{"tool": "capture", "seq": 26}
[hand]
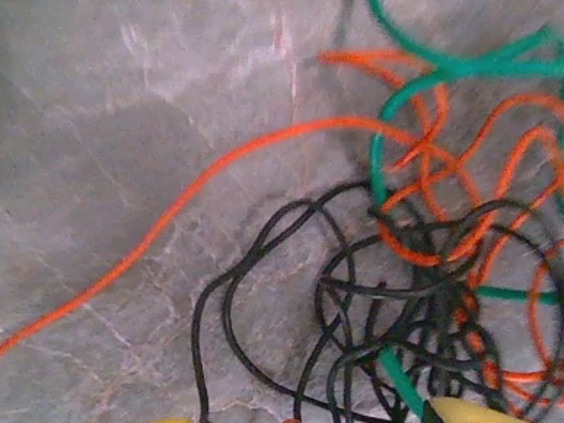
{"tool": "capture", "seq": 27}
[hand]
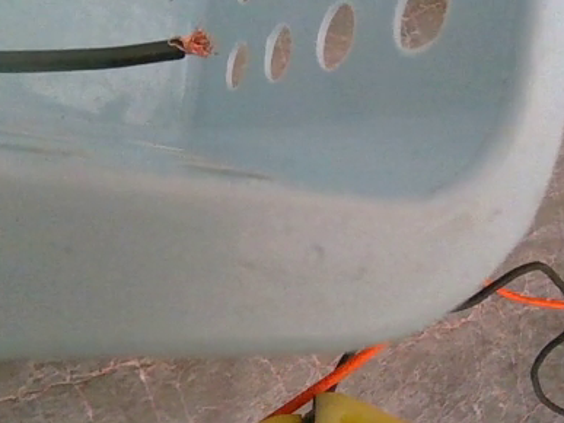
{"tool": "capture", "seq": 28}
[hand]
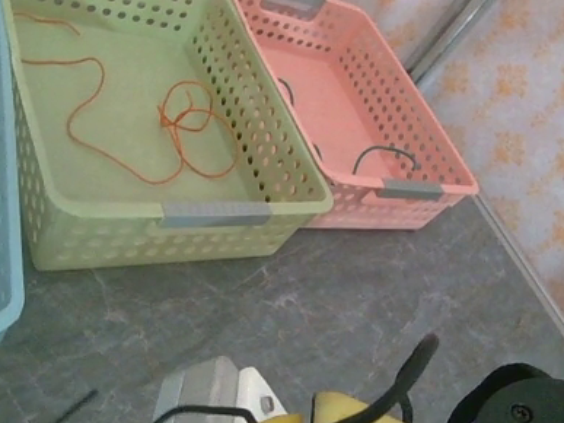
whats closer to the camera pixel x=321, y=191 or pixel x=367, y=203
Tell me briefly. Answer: Pixel x=321, y=191 is nearer.
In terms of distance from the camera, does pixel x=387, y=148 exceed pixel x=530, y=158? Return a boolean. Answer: False
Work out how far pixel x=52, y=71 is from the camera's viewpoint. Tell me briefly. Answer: The camera is 487 millimetres from pixel x=52, y=71.
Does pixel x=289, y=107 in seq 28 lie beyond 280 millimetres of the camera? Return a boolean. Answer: True
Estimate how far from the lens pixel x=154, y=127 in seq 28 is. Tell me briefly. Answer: The camera is 505 millimetres from pixel x=154, y=127 in seq 28.
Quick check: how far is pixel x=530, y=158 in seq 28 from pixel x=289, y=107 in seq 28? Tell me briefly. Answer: I'd say 446 millimetres.
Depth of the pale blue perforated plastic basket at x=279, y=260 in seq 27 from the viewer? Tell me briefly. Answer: Maybe 37 millimetres.
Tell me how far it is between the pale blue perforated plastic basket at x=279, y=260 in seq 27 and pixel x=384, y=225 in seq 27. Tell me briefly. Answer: roughly 8 millimetres
